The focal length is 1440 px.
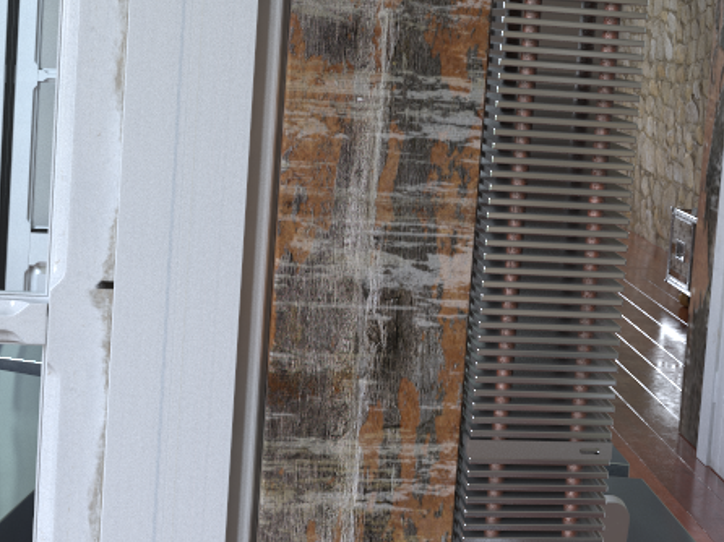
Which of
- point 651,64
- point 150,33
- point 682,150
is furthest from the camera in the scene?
point 651,64

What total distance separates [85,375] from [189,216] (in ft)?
0.48

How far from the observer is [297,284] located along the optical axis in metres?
1.10

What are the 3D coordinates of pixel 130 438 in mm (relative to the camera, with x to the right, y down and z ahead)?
(-173, 126, 1128)

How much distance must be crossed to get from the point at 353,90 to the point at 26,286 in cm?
29

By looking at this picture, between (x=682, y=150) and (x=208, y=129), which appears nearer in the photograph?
(x=208, y=129)

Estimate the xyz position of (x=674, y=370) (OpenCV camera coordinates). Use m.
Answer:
(1.32, 0.42, 6.03)

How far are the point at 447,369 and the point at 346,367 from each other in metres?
0.08

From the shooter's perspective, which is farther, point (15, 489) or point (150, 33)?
point (15, 489)

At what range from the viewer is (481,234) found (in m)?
1.11

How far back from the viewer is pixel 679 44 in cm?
912

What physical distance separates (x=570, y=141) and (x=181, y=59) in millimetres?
308

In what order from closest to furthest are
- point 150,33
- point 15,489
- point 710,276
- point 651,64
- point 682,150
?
1. point 150,33
2. point 15,489
3. point 710,276
4. point 682,150
5. point 651,64

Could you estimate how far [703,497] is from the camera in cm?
444

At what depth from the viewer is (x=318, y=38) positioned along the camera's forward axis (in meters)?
1.07

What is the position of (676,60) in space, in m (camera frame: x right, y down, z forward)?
(2.05, -1.37, 9.20)

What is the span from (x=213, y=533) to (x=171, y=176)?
0.92ft

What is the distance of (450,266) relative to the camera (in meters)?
1.11

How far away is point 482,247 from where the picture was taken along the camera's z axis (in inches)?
43.9

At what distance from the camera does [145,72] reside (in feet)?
3.54

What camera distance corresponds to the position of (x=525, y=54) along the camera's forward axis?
1.07m

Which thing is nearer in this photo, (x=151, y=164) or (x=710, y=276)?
(x=151, y=164)

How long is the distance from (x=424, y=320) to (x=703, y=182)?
399 centimetres
